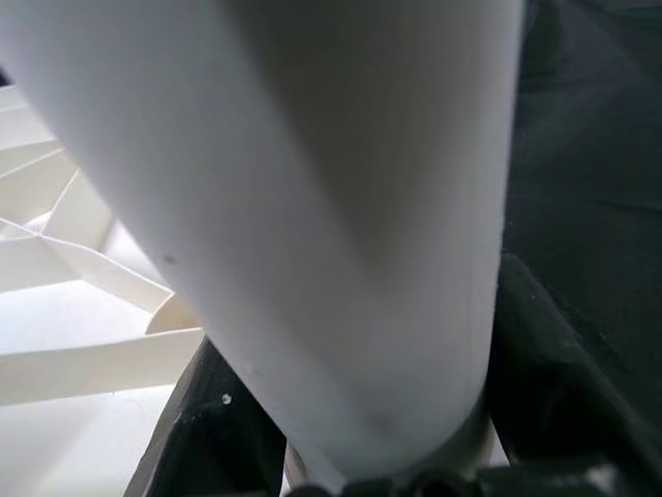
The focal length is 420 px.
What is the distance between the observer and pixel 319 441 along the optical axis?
0.061m

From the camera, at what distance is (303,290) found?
5.4cm

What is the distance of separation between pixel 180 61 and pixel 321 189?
0.019 meters

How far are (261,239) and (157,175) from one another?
14 mm

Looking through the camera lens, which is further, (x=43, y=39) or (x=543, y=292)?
(x=543, y=292)

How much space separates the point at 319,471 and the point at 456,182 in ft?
0.163

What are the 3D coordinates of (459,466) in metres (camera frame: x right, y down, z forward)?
(0.020, 0.035, 0.066)

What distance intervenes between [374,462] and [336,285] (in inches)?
1.13

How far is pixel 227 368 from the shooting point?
0.204 feet

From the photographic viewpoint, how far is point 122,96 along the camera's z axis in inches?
1.66

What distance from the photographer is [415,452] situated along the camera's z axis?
6.1 cm

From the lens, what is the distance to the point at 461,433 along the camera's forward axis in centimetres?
6.3

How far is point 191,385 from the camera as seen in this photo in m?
0.062

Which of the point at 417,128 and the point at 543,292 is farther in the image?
the point at 543,292

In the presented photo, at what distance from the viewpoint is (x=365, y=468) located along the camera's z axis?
0.063 meters

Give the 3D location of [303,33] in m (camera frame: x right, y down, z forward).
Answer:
(-0.003, -0.019, 0.038)

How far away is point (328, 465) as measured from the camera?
0.064 meters

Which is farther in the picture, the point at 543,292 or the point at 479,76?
the point at 543,292

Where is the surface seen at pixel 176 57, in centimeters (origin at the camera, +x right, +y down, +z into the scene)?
(-1.5, -1.8, 3.9)
